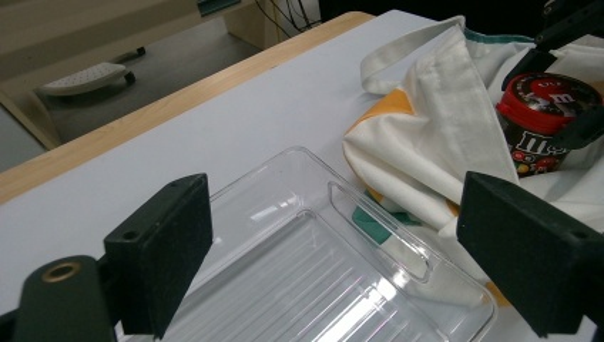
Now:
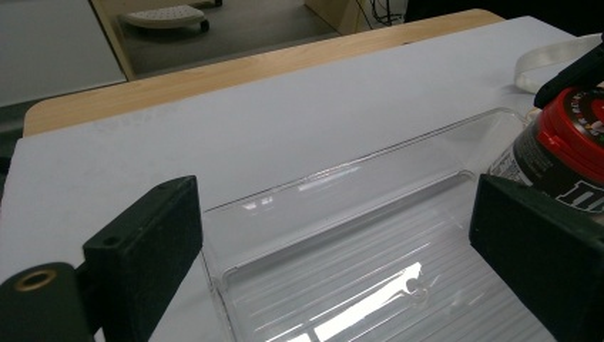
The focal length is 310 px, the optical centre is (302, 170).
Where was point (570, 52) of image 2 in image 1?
[398, 52]
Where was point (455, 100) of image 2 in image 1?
[307, 124]
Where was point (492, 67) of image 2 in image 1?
[351, 76]
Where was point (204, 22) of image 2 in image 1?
[128, 74]
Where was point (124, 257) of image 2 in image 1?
on the gripper
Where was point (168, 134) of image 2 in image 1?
out of view
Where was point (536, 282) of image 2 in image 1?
on the gripper
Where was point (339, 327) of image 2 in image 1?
out of view
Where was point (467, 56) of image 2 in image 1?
[327, 69]
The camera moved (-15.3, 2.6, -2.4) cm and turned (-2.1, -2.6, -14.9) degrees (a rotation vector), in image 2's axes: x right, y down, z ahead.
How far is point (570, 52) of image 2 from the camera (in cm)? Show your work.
Same point in image 1: (398, 52)
Lens distortion: small
With the camera's turn undone = (398, 52) rotated by (2.1, 2.6, 14.9) degrees = (445, 68)
Shift in x = 445 - 570 = -125 px
Pixels from centre = 445 - 302 = 143 px
Depth = (focal length * move right - pixels from centre * move ahead) / shift = (310 * (-15.3) - 143 * (-2.4)) / (-125) = (-4743 - (-343.2)) / (-125) = -4399.8 / (-125) = 35.2 cm
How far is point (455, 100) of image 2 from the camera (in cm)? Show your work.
Same point in image 1: (307, 124)
Lens distortion: small
With the camera's turn undone = (307, 124) rotated by (2.1, 2.6, 14.9) degrees = (334, 117)
Shift in x = 334 - 455 = -121 px
Pixels from centre = 334 - 302 = 32 px
Depth = (focal length * move right - pixels from centre * move ahead) / shift = (310 * (-15.3) - 32 * (-2.4)) / (-121) = (-4743 - (-76.8)) / (-121) = -4666.2 / (-121) = 38.6 cm
